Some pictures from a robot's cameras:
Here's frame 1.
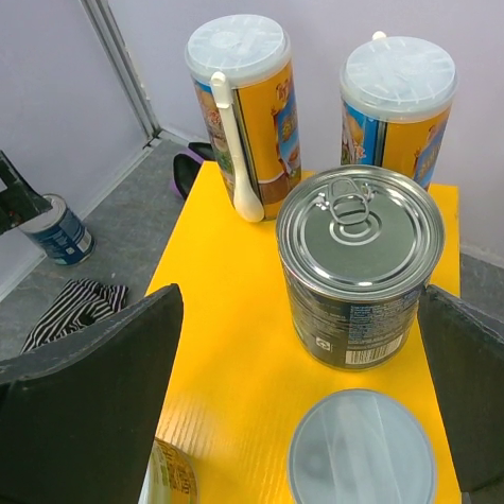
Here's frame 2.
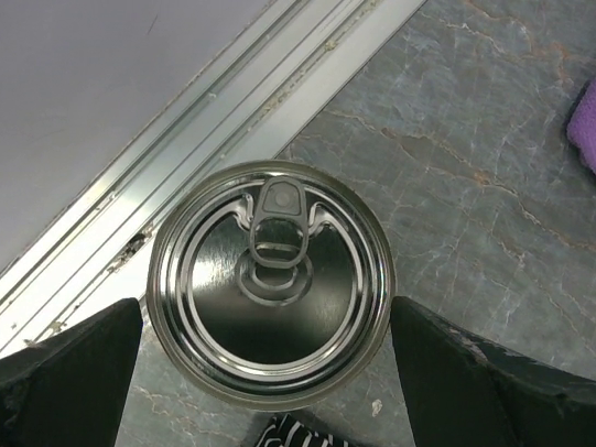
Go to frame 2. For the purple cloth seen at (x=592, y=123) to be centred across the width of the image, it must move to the left.
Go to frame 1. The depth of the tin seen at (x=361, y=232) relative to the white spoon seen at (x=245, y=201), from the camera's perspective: closer.
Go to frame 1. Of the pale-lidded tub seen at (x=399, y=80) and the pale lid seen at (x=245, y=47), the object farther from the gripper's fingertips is the pale lid.
